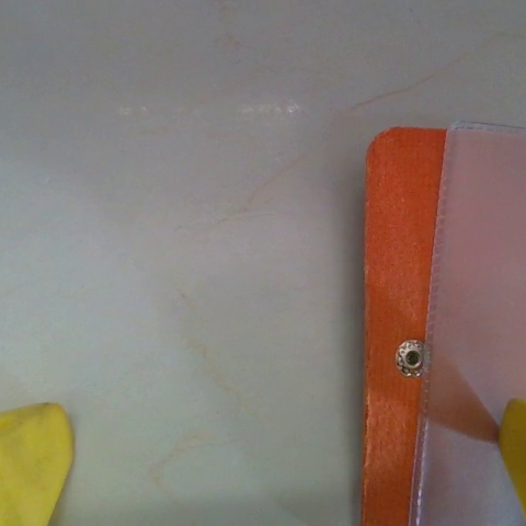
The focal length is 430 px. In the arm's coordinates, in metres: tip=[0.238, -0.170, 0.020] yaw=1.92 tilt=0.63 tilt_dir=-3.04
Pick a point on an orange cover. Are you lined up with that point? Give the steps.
Orange cover: pixel (403, 163)
Where the gripper would land if lowered straight down: (278, 416)
Offset right in the image ≈ 0.027 m
Offset up in the image ≈ 0.057 m
Image right, in the arm's axes = (cos(yaw), sin(yaw)) = (cos(1.92), sin(1.92)) = (-0.342, 0.940)
Image up, in the arm's axes = (-sin(yaw), cos(yaw)) = (-0.940, -0.342)
Move = offset right · image right + offset up · image up = 0.027 · (-0.342, 0.940) + 0.057 · (-0.940, -0.342) = (-0.063, 0.006) m
Target = tip + move = (0.238, -0.170) + (-0.063, 0.006) = (0.175, -0.164) m
Distance to move = √((-0.063)² + 0.006²) = 0.063 m
Lined up (within 0.02 m)? 0.063 ≥ 0.02, so no
